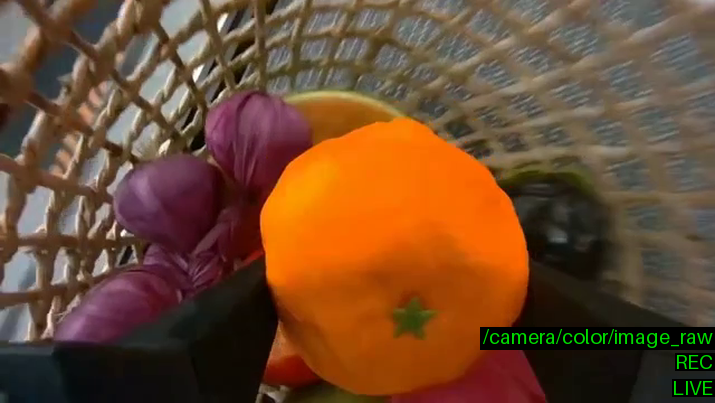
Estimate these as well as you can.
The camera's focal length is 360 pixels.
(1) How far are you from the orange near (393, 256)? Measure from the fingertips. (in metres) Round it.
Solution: ~0.03 metres
